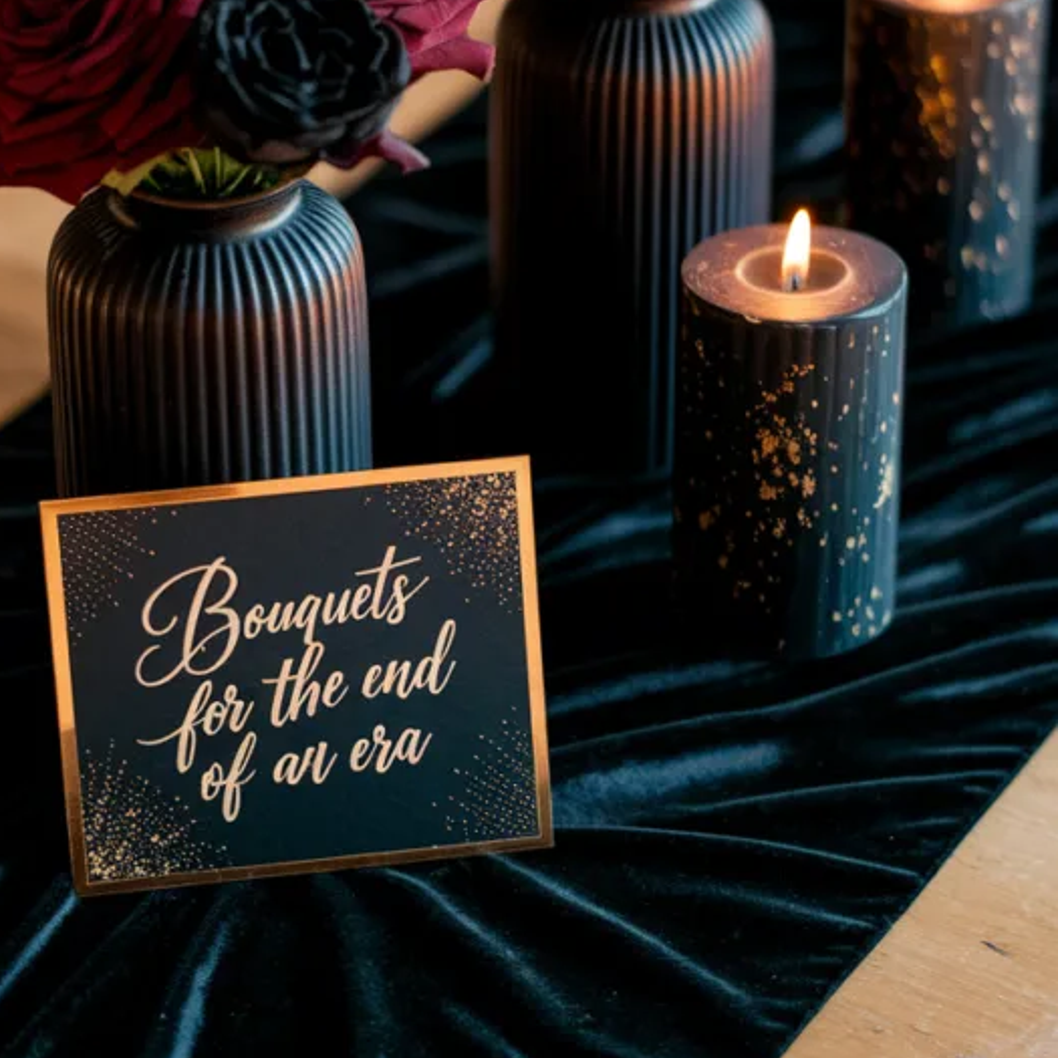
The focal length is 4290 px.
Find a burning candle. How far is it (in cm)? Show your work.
Position in the image: (790, 438)
Edge pixels: (786, 657), (799, 210)
Size in the image = √((799 − 786)² + (657 − 210)²) = 447 px
Real size ≈ 13.7 cm
Depth = focal length × real size ÷ size in the image = 4290 × 13.7 ÷ 447 = 131.5 cm
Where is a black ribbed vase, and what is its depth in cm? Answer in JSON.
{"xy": [615, 194], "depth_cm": 140.4}
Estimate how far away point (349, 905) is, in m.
1.247
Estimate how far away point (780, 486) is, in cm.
131.2
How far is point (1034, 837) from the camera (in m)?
1.283
